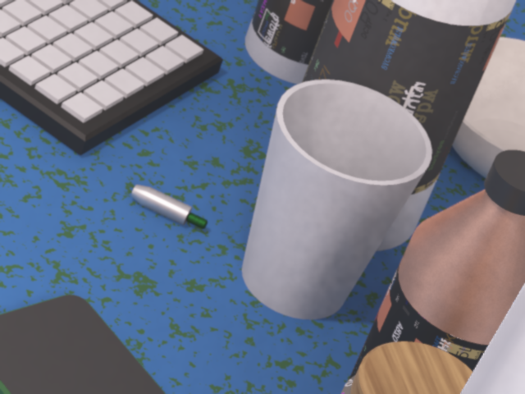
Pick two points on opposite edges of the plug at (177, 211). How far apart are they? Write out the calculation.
Actual span: about 4.3 cm
Edge pixels: (133, 190), (206, 225)
Span in the image = sqrt((206 - 133)^2 + (225 - 190)^2) = 81 px
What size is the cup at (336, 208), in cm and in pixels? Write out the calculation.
Actual span: about 12.2 cm
Edge pixels: (312, 319), (364, 87)
Span in the image = sqrt((364 - 312)^2 + (319 - 87)^2) = 238 px
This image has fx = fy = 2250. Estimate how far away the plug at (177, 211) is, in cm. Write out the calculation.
Depth = focal length * actual span / span in the image = 2250 * 4.3 / 81 = 119.4 cm
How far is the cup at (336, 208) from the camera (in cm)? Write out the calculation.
Depth = focal length * actual span / span in the image = 2250 * 12.2 / 238 = 115.3 cm
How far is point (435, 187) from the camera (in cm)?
128.5
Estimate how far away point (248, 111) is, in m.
1.289
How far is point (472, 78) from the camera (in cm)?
116.3
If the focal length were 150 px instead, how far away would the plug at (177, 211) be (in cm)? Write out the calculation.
Depth = focal length * actual span / span in the image = 150 * 4.3 / 81 = 8.0 cm
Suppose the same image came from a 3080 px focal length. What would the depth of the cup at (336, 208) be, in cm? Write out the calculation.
Depth = focal length * actual span / span in the image = 3080 * 12.2 / 238 = 157.9 cm
